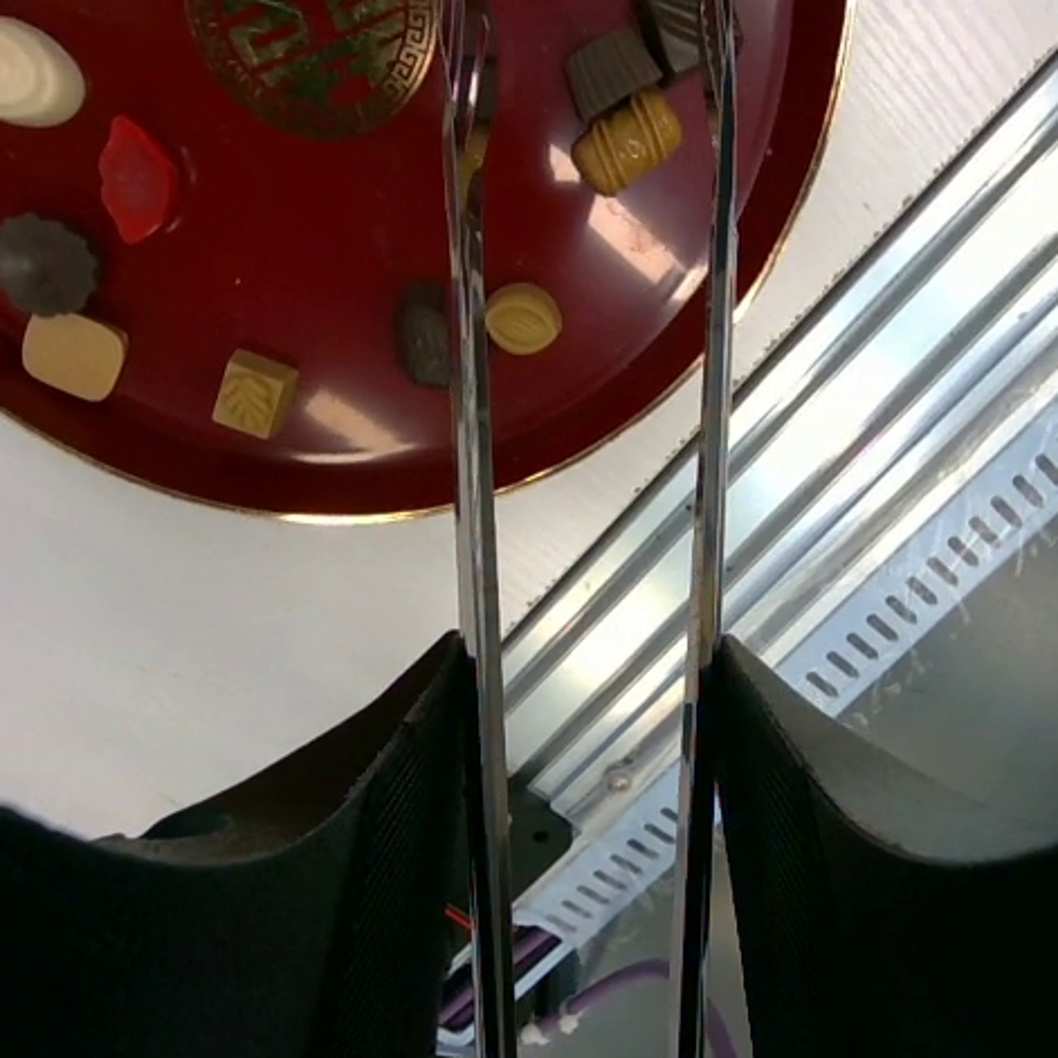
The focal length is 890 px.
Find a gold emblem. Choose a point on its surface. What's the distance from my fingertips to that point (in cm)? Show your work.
Where the fingertips would meet: at (588, 652), depth ≈ 14.9 cm
Gold emblem: at (324, 68), depth ≈ 25.4 cm
Ahead = object depth − fingertip depth = 25.4 − 14.9 = 10.5 cm
Right of the fingertips ≈ -7.9 cm
Down from the fingertips ≈ -15.6 cm
Distance = √(ahead² + right² + down²) = √(10.5² + (-7.9)² + (-15.6)²) = 20.4 cm
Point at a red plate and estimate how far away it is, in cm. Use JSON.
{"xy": [295, 248], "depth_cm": 27.4}
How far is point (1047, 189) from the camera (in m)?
0.292
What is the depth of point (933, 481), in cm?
33.2
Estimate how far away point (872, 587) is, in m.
0.348
